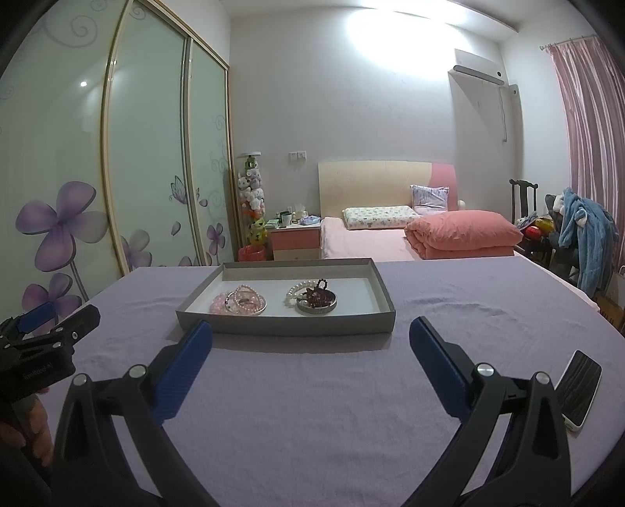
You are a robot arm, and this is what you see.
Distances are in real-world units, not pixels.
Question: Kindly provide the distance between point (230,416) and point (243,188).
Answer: around 219.9cm

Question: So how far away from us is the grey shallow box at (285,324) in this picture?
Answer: around 31.0cm

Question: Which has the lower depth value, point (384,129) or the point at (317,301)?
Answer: the point at (317,301)

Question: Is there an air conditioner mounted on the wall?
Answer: Yes, a white air conditioner is mounted high on the back wall.

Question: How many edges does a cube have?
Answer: A cube has twelve edges.

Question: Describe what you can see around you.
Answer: I'm in a bedroom, facing a surface covered in a light purple cloth, with a shallow tray of jewellery or hair accessories and a phone on it. Behind it is a bed with pink bedding, with flower-patterned sliding doors on the left and a pink curtain on the right. Dark gripper jaws show in the foreground.

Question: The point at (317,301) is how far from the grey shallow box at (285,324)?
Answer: around 8.7cm

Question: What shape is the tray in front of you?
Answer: Rectangular, with low sides.

